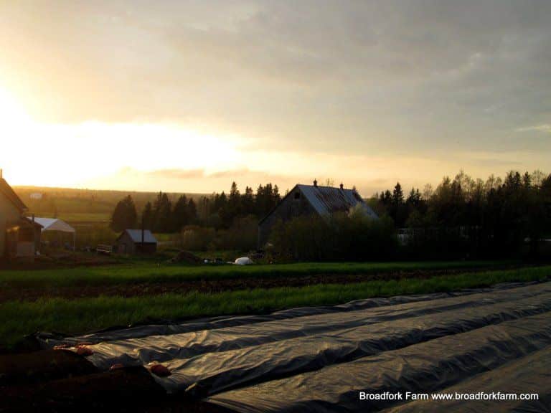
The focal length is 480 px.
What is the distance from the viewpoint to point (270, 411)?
4.74 metres

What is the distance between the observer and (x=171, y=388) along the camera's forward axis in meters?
5.46

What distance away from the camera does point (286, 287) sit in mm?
15578

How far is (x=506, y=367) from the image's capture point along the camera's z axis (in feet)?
21.5

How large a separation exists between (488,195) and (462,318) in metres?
37.1

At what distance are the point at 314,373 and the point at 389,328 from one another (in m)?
2.89

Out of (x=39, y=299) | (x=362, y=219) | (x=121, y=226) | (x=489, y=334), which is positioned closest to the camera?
(x=489, y=334)

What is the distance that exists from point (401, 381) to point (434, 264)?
85.8 ft

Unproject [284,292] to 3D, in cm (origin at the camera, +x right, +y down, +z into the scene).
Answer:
(26, 247, 1382)

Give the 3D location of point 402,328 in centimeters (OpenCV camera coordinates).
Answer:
(223, 213, 839)

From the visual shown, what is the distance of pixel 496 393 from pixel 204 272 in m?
16.7

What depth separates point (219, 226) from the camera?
76.8 metres

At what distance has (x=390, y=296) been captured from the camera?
13.4 metres

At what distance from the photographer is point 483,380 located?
19.5 feet

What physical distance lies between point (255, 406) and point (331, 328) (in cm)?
393

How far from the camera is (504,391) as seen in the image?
5.45 m

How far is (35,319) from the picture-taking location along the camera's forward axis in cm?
888

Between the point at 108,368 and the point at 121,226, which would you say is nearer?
the point at 108,368

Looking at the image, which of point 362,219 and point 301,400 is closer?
point 301,400

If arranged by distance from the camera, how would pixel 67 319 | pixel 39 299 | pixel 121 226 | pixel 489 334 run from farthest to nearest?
pixel 121 226 → pixel 39 299 → pixel 67 319 → pixel 489 334

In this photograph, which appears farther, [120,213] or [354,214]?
[120,213]

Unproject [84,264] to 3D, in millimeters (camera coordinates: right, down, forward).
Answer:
(-12138, 3666, 30406)

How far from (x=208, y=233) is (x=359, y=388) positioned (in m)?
55.2
